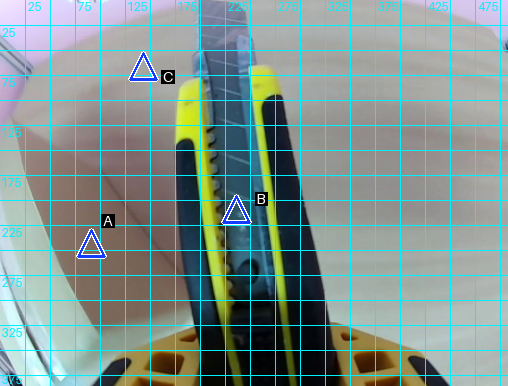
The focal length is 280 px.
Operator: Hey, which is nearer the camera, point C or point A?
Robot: Point A.
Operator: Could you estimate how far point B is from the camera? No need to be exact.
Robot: Around 7 cm.
